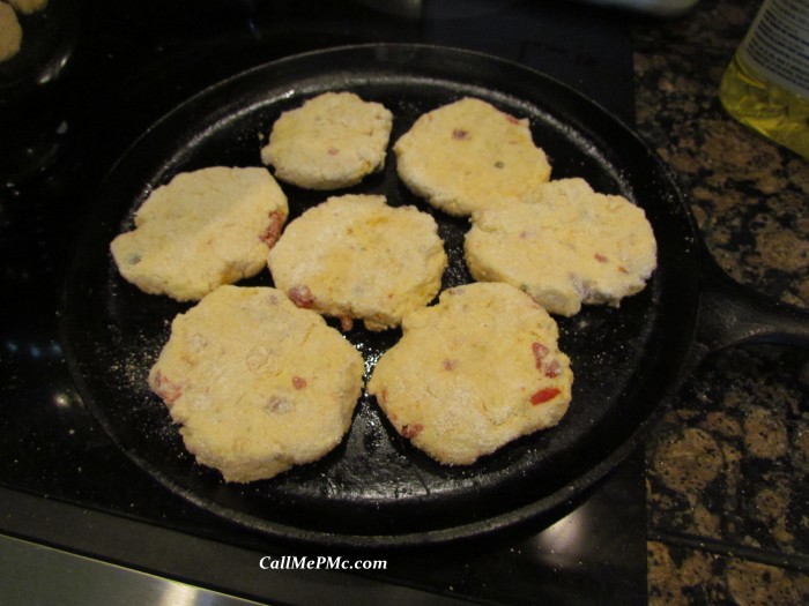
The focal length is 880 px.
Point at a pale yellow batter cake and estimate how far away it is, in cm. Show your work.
Location: (258, 383)
Edge pixels: (163, 349), (350, 416)
Size in pixels = √((350 - 163)² + (416 - 349)²) = 199 px
Real size ≈ 7.8 cm
Depth = focal length · real size / size in pixels = 880 · 7.8 / 199 = 34.5 cm
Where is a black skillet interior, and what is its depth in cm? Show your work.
Location: (370, 451)
Edge pixels: (65, 304), (694, 313)
Size in pixels = √((694 - 65)² + (313 - 304)²) = 629 px
Real size ≈ 26.5 cm
Depth = focal length · real size / size in pixels = 880 · 26.5 / 629 = 37.1 cm
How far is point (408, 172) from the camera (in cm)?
41.0
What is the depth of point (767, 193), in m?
0.45
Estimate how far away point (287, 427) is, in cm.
33.5
